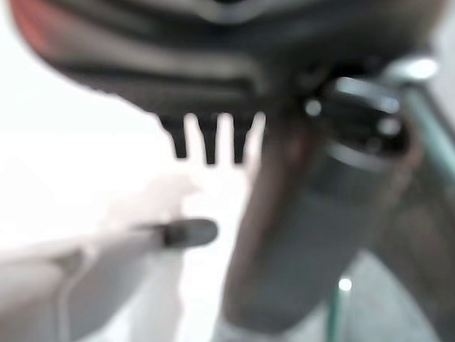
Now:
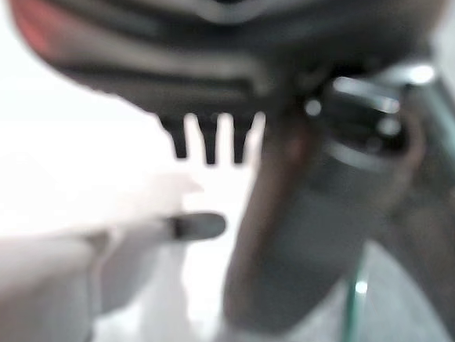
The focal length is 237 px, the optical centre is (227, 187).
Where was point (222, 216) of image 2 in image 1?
[214, 222]
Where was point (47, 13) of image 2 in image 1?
on the gripper
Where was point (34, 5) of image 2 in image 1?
on the gripper
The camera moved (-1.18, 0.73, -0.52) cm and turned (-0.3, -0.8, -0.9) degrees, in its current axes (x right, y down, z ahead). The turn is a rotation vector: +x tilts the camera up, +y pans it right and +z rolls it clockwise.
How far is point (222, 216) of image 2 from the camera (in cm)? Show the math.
Same point in image 1: (214, 222)
Lens distortion: small
Without the rotation = (214, 222) rotated by (0.3, 0.8, 0.9) degrees = (217, 221)
Shift in x = 217 - 222 = -5 px, too small to triangulate
Estimated depth: about 50.6 cm
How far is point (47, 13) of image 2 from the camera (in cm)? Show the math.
Same point in image 1: it moves with the camera, so can't triangulate
Estimated depth: about 4.9 cm
